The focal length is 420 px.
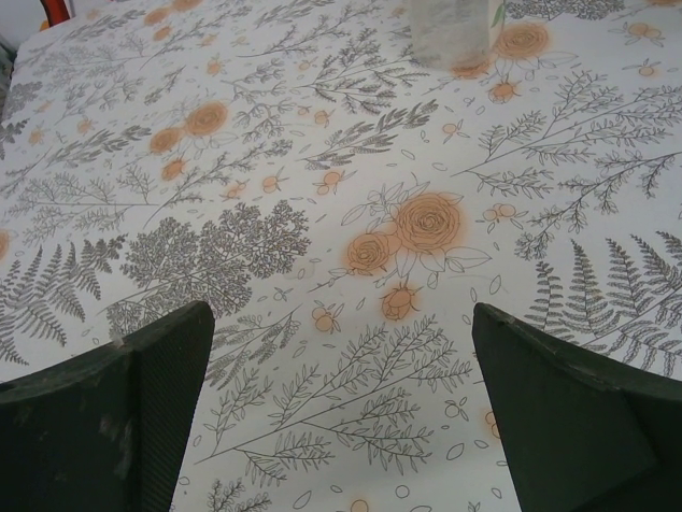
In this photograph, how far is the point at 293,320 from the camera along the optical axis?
0.847ft

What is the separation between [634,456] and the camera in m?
0.065

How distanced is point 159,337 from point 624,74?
32.8 centimetres

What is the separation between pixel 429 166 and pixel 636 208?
12.3 cm

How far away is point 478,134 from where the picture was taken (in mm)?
289

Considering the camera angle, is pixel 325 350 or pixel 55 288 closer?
pixel 325 350

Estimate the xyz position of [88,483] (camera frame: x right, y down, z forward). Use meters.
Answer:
(-0.048, 0.043, 0.079)

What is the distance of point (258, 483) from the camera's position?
220mm

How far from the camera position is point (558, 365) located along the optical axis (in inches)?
3.48

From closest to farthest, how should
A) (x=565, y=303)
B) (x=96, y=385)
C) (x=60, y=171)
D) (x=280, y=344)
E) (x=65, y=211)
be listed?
(x=96, y=385) → (x=565, y=303) → (x=280, y=344) → (x=65, y=211) → (x=60, y=171)

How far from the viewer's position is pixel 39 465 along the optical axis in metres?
0.067

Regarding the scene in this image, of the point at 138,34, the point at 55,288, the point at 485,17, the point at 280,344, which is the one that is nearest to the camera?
the point at 280,344

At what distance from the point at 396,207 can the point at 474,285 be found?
0.073 meters

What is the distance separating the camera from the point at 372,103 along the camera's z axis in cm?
32.6

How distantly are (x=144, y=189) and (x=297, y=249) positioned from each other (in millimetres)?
154

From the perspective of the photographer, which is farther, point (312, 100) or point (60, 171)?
point (60, 171)

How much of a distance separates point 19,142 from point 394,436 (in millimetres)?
457

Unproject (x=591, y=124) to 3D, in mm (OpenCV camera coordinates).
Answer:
(162, -85, 271)

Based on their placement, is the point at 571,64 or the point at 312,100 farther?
the point at 312,100

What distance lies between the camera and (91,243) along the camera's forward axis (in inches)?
12.97

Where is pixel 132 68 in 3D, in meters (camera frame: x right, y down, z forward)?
(-0.216, -0.194, 0.431)

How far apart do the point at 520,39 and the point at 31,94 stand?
496 millimetres

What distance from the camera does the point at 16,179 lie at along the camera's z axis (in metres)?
0.392
